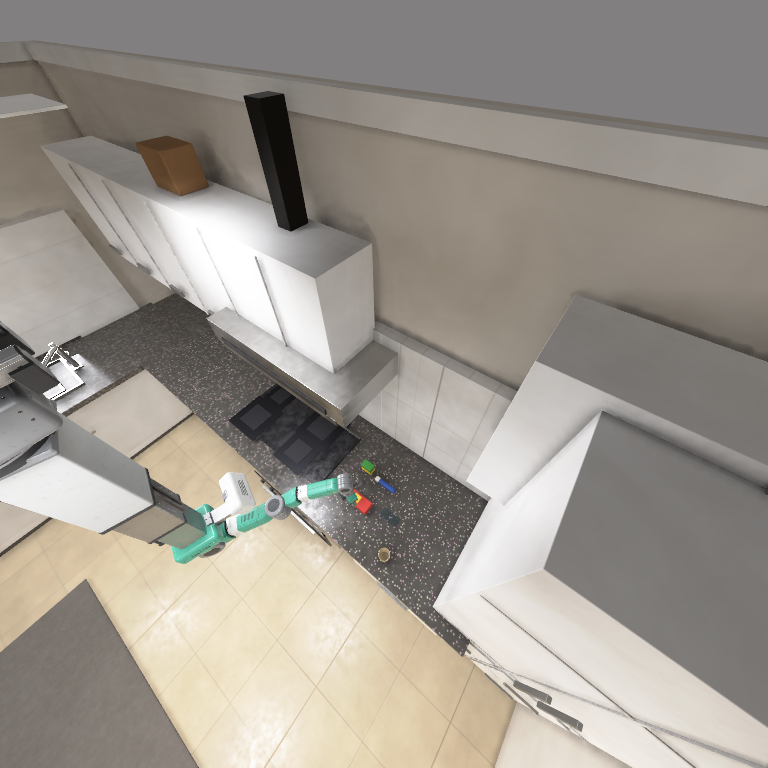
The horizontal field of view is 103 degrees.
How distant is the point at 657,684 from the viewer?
496 millimetres

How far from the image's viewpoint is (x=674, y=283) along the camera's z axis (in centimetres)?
74.8

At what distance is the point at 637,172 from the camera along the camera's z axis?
653 millimetres

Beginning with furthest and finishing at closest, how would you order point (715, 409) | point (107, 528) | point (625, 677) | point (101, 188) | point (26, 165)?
point (26, 165)
point (101, 188)
point (107, 528)
point (715, 409)
point (625, 677)

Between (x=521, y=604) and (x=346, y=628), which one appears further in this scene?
(x=346, y=628)

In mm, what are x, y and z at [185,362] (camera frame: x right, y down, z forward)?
(-1739, -188, 2653)

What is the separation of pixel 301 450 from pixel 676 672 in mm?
1936

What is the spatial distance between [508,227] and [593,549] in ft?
2.75

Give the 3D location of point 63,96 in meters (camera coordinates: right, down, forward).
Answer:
(-2.266, -2.033, 2.140)

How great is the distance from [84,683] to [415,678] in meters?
2.23

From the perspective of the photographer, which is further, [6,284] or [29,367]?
[6,284]

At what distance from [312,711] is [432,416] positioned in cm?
210.1

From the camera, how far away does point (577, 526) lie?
20.60 inches

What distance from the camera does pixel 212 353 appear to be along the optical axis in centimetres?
272.1

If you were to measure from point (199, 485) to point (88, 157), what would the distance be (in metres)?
2.56

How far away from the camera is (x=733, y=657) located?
419mm

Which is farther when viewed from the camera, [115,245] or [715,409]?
[115,245]

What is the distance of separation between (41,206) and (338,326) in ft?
9.62

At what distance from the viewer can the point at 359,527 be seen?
71.68 inches

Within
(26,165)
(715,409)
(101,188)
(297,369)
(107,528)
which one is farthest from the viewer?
(26,165)

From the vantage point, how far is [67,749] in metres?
1.86

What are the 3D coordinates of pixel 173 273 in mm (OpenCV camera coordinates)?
(-1354, -711, 1948)

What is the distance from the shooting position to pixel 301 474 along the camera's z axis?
2019mm
